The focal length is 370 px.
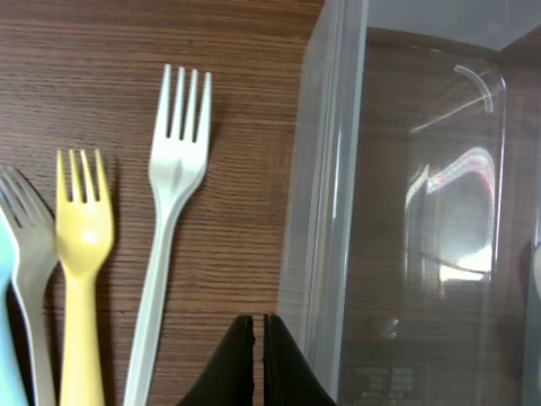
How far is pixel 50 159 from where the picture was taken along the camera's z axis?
0.170m

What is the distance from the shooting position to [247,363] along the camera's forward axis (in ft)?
0.234

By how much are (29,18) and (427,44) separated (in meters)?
0.201

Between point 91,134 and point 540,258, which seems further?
point 540,258

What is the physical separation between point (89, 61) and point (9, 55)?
0.037 meters

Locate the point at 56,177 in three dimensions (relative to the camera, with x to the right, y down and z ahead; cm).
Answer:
(-10.0, -1.2, 16.8)

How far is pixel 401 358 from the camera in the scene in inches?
7.35

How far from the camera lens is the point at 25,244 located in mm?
163

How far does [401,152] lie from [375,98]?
0.031 meters

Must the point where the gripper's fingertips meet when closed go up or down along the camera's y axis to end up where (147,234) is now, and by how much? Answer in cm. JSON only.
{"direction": "up", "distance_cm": 1.9}

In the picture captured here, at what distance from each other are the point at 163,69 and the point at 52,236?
0.316 ft

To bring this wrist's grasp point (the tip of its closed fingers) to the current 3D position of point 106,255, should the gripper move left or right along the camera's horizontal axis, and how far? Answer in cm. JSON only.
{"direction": "left", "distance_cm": 7.3}

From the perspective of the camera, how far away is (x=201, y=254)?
0.178m

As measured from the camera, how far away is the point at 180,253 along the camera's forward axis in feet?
0.579

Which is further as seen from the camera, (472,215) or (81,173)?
(472,215)

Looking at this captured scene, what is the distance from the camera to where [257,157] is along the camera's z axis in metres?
0.184

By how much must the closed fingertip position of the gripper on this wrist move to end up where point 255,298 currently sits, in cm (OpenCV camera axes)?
(-0.4, 1.3, 8.5)

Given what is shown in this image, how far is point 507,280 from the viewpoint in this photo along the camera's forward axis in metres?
0.196

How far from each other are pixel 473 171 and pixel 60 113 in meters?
0.212

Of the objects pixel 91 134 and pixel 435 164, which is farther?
pixel 435 164

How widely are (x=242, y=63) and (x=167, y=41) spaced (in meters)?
0.039

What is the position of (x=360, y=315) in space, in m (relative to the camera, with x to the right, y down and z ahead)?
(0.045, 0.057, 0.185)

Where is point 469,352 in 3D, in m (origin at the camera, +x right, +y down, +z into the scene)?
(0.104, 0.078, 0.192)

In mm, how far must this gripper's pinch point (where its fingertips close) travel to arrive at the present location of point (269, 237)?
89

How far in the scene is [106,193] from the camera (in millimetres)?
169
